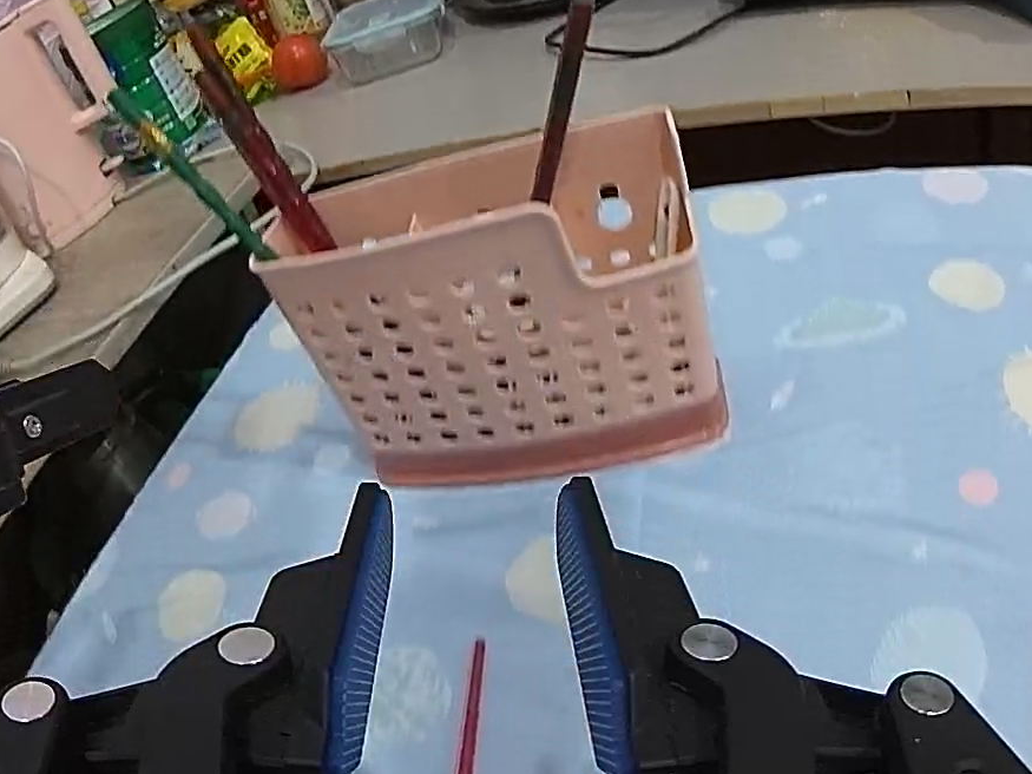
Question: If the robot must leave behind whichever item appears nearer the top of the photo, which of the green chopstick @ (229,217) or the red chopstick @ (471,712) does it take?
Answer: the red chopstick

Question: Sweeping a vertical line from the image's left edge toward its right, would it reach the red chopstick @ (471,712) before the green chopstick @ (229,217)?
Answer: no

